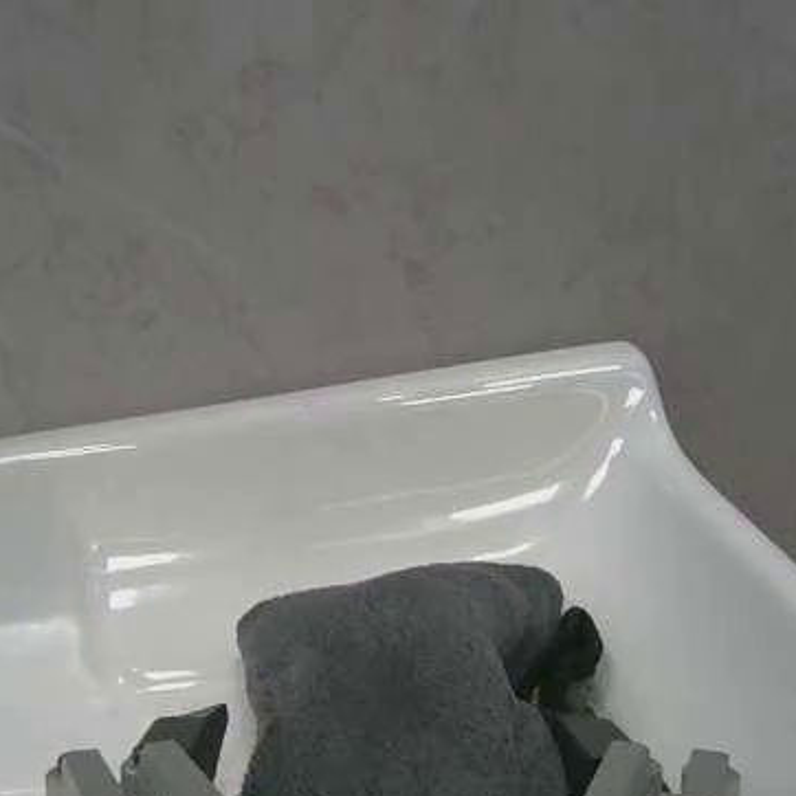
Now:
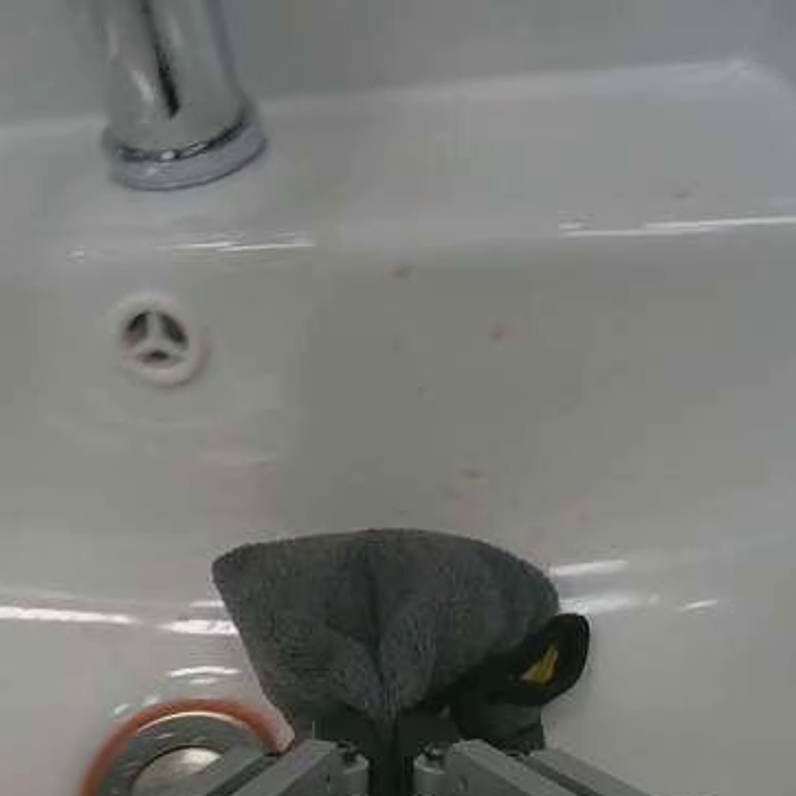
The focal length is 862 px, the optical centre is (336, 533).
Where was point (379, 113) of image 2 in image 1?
out of view
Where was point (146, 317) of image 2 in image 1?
out of view
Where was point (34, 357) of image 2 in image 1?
out of view
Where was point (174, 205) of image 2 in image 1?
out of view
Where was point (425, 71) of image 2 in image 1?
out of view
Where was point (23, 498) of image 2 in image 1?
out of view
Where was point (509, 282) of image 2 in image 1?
out of view
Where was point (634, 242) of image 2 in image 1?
out of view
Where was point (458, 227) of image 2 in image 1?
out of view
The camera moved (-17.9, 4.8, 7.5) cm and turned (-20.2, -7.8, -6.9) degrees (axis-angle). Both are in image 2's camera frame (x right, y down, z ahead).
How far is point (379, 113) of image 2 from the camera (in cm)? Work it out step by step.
Match in image 1: out of view, so can't triangulate
Depth by eye ≈ 26.4 cm
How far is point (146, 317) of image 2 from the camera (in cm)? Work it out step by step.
Match in image 1: out of view, so can't triangulate
Depth by eye ≈ 23.8 cm
